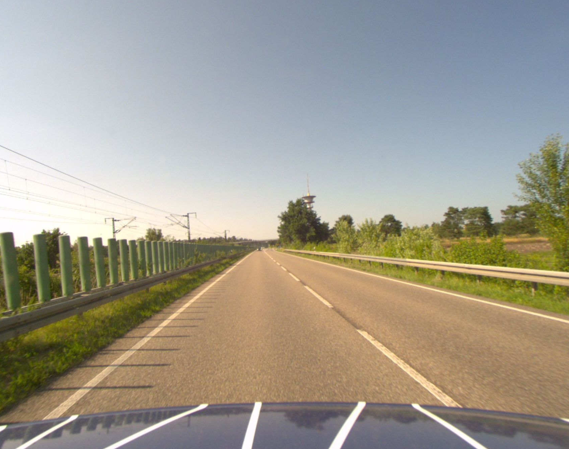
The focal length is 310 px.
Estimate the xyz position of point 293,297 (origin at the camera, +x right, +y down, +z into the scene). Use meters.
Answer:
(0.22, 2.32, 9.57)

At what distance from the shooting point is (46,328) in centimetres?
449

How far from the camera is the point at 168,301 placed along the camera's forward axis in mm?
8740

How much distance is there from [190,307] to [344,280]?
24.6 feet

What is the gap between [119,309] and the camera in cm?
725

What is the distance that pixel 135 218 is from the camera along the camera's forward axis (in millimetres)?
53129

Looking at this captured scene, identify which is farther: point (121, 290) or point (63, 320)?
point (121, 290)

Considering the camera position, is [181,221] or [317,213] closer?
[181,221]

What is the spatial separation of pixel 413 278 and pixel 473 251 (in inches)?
109

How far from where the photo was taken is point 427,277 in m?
13.7

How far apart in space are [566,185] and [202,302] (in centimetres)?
1129

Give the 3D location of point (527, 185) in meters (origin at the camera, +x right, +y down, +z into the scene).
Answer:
(7.56, -1.18, 10.54)

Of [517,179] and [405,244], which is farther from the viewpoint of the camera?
[405,244]

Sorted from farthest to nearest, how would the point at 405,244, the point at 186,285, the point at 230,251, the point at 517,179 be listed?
the point at 230,251
the point at 405,244
the point at 186,285
the point at 517,179

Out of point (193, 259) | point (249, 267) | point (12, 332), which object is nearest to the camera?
point (12, 332)

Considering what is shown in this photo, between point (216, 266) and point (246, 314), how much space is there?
17.6 meters

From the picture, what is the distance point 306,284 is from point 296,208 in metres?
56.3

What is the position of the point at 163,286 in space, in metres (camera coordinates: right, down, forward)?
(-4.43, 2.21, 10.51)

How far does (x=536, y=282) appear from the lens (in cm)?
807

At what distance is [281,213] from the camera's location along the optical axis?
69217mm

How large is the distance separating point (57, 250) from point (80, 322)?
163 centimetres

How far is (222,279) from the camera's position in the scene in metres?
15.6

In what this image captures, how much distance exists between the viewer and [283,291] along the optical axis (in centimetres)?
1068
